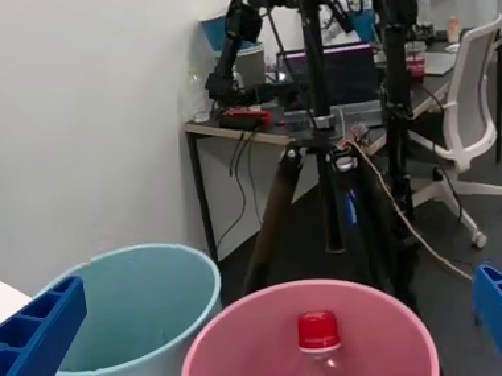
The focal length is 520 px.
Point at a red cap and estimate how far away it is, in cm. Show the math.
Location: (313, 330)
Edges: (316, 311), (320, 349)
Size in pixels = sqrt((320 - 316)**2 + (349 - 311)**2) = 38 px
True size ~ 2.7 cm
Depth = focal length * true size / size in pixels = 520 * 2.7 / 38 = 36.9 cm
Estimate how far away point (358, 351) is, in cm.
40.2
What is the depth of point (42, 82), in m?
1.554
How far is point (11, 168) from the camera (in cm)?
150.4
